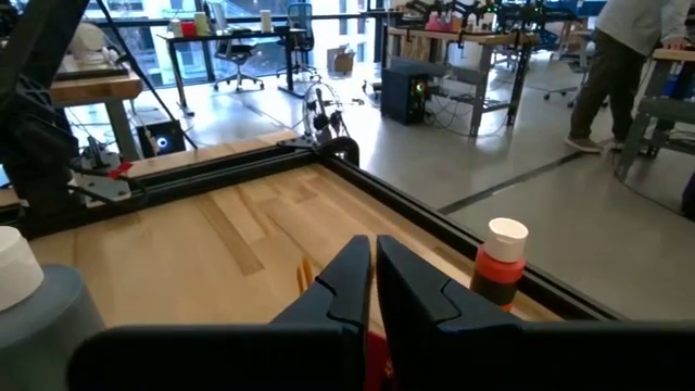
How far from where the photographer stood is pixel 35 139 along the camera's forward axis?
0.371 m

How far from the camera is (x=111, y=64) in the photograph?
1.403 m

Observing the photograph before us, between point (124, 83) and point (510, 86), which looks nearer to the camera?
point (124, 83)

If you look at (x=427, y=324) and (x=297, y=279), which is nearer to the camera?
(x=427, y=324)

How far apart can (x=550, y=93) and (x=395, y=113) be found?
222.7cm

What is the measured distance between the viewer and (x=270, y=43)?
4550 mm

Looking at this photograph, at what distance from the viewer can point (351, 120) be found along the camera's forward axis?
11.851 feet

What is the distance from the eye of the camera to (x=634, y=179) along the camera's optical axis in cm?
240.5

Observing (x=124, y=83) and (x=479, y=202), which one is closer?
(x=124, y=83)

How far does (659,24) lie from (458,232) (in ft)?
8.868

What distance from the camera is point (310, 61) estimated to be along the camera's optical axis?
4.936 metres

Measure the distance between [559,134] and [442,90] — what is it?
113.3 cm

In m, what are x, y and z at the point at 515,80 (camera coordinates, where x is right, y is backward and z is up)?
(1.601, -3.309, 1.050)

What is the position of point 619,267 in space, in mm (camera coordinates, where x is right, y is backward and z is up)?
(1279, -1632, -350)

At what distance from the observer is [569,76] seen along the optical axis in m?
4.581

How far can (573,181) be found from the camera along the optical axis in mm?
2390

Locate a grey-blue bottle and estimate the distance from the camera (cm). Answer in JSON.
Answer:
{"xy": [39, 310], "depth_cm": 13.2}

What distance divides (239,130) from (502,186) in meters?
2.224
